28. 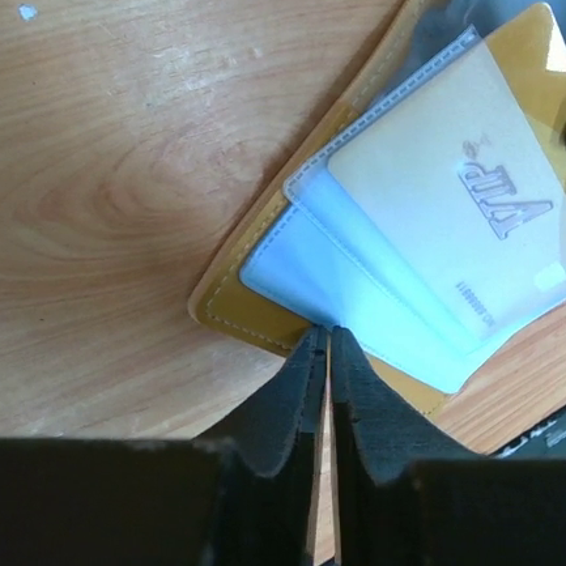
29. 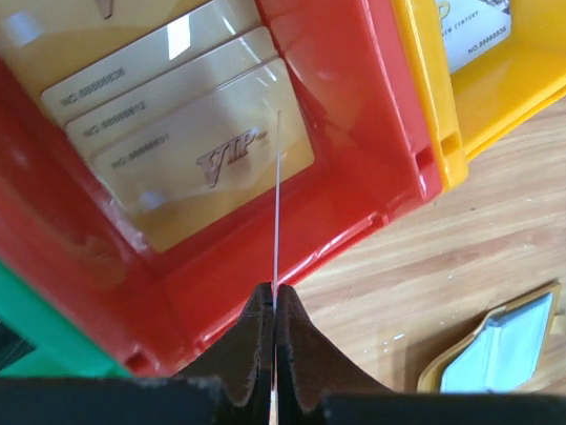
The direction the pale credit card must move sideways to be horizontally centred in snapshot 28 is left.
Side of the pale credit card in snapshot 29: left.
